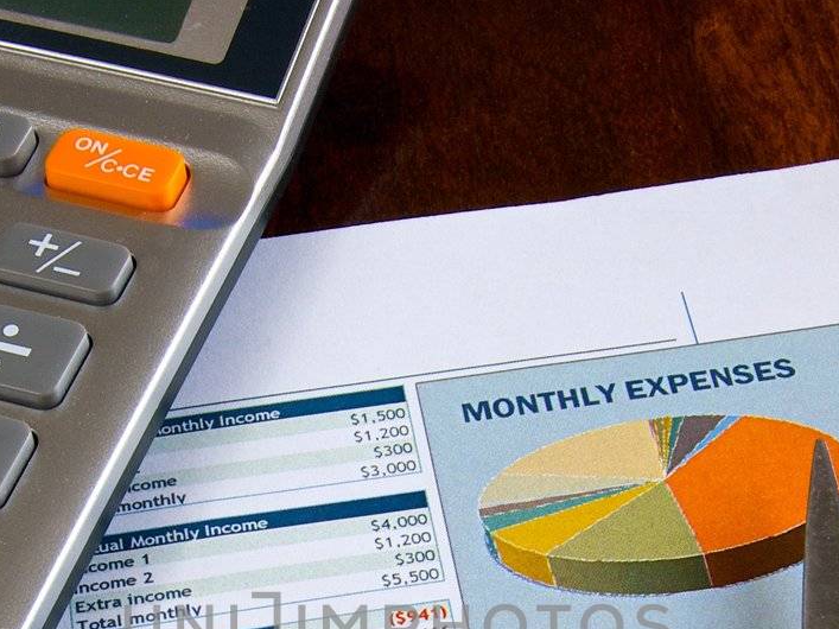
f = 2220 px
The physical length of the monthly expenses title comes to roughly 5cm.
